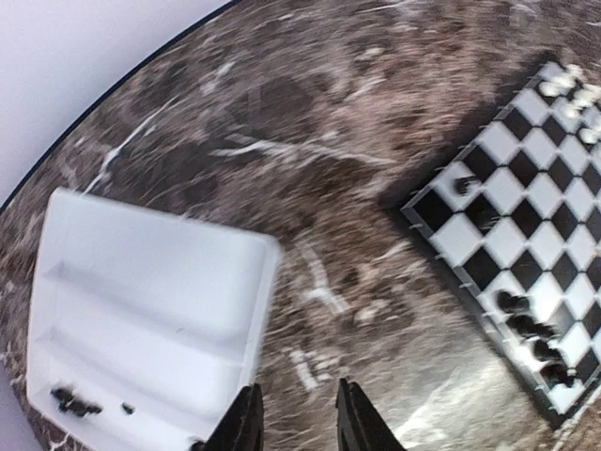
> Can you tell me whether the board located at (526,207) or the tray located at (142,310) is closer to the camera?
board
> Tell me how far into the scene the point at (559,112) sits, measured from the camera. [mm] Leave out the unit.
233
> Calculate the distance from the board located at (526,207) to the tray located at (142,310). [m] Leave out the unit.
0.368
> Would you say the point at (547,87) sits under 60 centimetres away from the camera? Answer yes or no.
yes
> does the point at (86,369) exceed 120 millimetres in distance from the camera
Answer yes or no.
yes
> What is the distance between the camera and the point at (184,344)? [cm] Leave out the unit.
27.5
